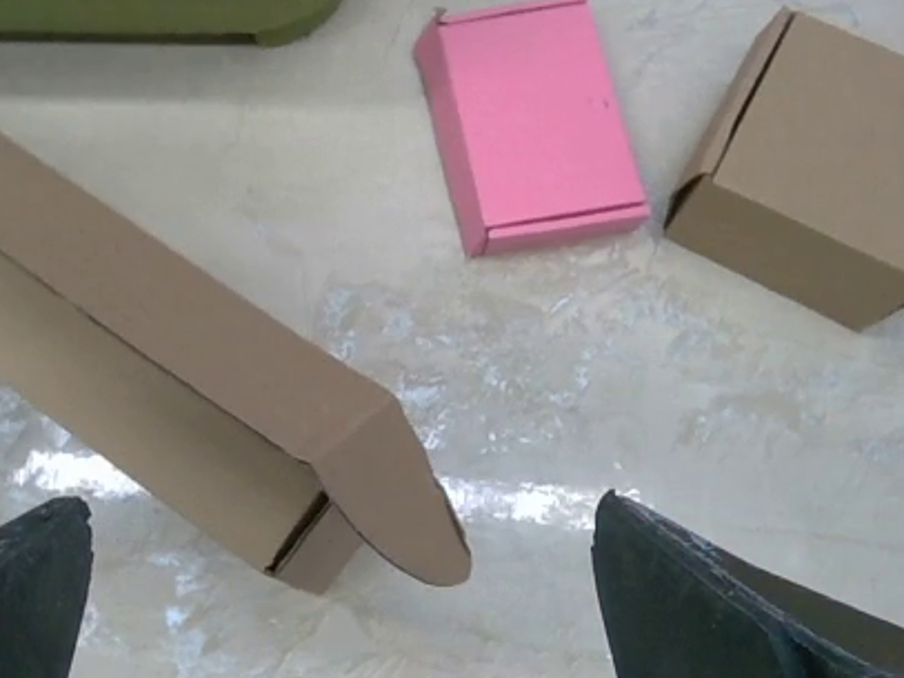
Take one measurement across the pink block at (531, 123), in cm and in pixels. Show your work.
True size ~ 9.1 cm
Edge pixels: (440, 146), (617, 102)
Apparent size = sqrt((617 - 440)**2 + (146 - 102)**2) = 182 px
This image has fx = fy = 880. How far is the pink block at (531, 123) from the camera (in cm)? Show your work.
Distance from the camera = focal length * true size / apparent size = 880 * 9.1 / 182 = 44.0 cm
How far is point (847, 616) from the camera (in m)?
0.09
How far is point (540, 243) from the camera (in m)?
0.44
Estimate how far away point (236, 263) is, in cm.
45.5
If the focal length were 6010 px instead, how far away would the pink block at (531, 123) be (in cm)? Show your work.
Distance from the camera = focal length * true size / apparent size = 6010 * 9.1 / 182 = 300.5 cm
